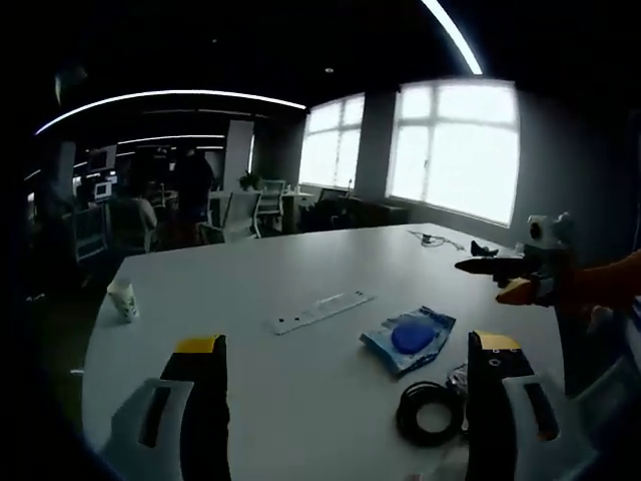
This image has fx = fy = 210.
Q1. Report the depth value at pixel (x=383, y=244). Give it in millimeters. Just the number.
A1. 1058

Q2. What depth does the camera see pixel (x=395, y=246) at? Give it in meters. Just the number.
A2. 1.052

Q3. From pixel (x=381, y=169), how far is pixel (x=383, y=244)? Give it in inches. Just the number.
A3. 87.3

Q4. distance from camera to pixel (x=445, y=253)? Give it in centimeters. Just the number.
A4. 104.2

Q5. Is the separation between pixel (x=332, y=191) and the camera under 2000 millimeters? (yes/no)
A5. no

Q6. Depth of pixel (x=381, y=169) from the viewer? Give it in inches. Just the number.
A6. 115.7

